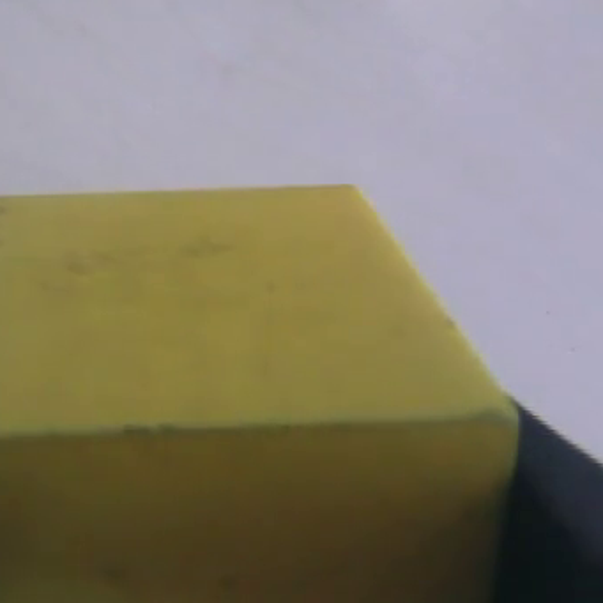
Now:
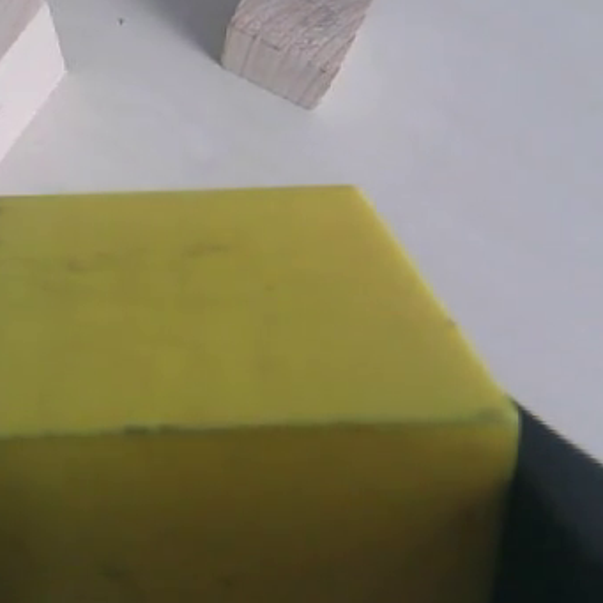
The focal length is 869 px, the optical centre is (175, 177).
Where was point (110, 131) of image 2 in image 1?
[89, 15]
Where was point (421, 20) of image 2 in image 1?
out of view
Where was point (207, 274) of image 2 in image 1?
moved
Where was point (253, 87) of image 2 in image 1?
out of view
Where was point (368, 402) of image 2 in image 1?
moved
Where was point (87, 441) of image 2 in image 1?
moved
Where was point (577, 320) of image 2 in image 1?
out of view
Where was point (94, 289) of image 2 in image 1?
moved
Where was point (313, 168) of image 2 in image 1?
[380, 73]
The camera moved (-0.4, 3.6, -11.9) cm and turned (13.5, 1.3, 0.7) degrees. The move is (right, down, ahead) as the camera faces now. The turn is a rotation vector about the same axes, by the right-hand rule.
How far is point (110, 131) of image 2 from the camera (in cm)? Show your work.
Match in image 1: (89, 15)
Lens distortion: small
Corrected for the turn = (89, 15) rotated by (-13.5, -1.3, -0.7) degrees = (70, 223)
Disparity in y = 223 - 131 = 92 px
Pixels from centre = 223 - 177 = 46 px
Depth = (focal length * move down - pixels from centre * move ahead) / disparity = (869 * 3.6 - 46 * (-11.9)) / 92 = (3128.4 - (-547.4)) / 92 = 3675.8 / 92 = 40.0 cm
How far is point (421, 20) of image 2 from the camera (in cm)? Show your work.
Match in image 1: out of view, so can't triangulate
Estimated depth ~ 42.0 cm
